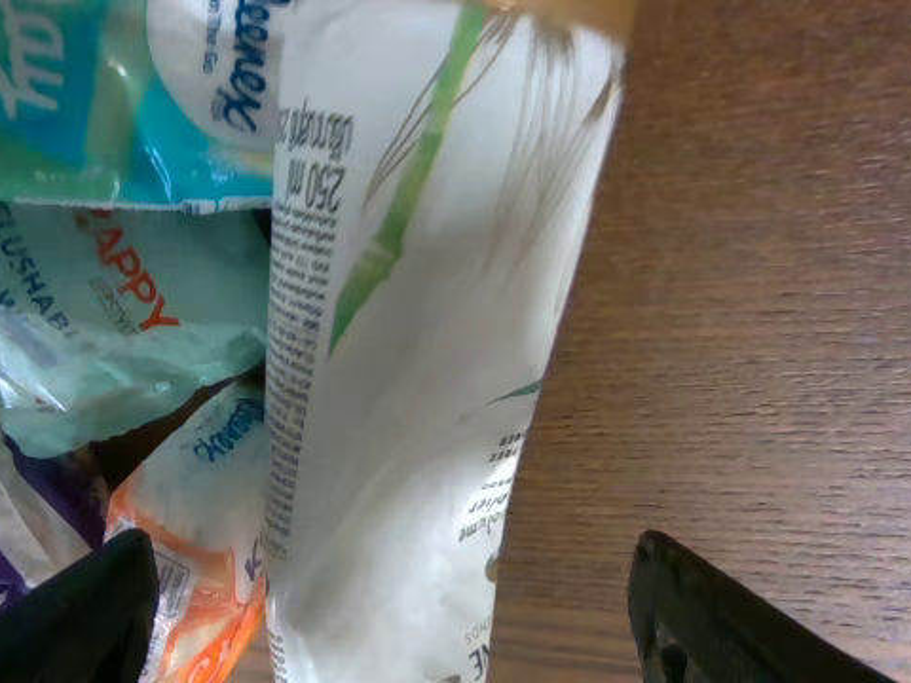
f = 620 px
- Sighting down the gripper, is the orange pack seen at 192,551 within 0.8 in of that line?
- No.
- Would you say the white pack seen at 420,342 is less than 3 in from the gripper's fingertips?
- Yes.
- What's the camera depth reading for the orange pack seen at 192,551 in inches? Round it.
- 4 in.
